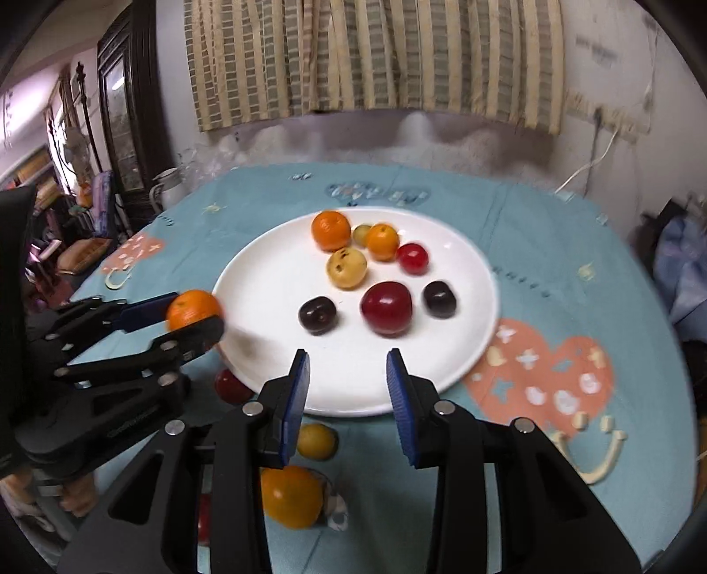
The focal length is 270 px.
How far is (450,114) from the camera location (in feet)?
2.44

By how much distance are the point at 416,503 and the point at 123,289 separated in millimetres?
432

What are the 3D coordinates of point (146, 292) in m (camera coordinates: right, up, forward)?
(-0.275, -0.006, 0.290)

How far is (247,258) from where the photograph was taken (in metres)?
0.28

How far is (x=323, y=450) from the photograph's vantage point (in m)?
0.14

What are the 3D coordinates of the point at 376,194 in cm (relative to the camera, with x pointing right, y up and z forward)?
(4.2, 15.1, 41.4)

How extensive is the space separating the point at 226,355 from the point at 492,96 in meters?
0.85

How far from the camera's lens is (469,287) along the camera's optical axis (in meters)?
0.23

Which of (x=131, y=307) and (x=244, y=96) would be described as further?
(x=244, y=96)

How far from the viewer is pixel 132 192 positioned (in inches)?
47.59

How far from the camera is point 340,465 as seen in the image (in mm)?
147

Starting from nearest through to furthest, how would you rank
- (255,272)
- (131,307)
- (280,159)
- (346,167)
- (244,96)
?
(131,307) → (255,272) → (346,167) → (244,96) → (280,159)

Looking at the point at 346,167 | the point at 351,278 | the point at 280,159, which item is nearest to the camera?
the point at 351,278

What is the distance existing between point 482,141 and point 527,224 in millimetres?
643

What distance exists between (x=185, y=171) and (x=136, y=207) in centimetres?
79.6

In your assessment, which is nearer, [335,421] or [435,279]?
[335,421]

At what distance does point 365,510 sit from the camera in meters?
0.12

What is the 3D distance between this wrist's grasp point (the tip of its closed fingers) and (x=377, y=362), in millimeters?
78

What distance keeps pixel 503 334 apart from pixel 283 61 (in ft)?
3.34

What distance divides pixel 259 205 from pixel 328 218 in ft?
0.67

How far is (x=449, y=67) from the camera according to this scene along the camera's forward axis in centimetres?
56.4

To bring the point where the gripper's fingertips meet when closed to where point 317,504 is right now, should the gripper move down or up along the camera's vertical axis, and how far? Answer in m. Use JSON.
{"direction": "down", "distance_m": 0.076}

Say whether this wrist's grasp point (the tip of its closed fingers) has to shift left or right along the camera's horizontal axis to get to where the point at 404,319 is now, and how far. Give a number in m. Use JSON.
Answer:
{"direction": "right", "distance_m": 0.039}

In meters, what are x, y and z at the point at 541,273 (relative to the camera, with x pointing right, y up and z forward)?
(0.215, 0.017, 0.250)

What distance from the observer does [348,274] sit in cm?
24.7

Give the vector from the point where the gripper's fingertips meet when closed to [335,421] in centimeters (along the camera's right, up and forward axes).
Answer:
(-1.1, -5.5, 4.2)
